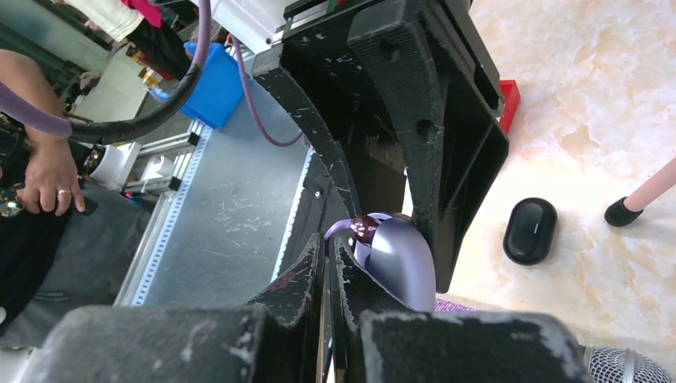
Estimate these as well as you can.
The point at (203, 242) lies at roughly 0.651 m from the camera.
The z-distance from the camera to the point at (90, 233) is 0.816 m.
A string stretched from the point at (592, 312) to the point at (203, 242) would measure 0.594 m.
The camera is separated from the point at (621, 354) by 0.235 m.
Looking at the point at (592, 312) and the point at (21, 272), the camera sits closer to the point at (592, 312).
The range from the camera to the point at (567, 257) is 0.311 m.
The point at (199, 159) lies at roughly 0.798 m from the camera.
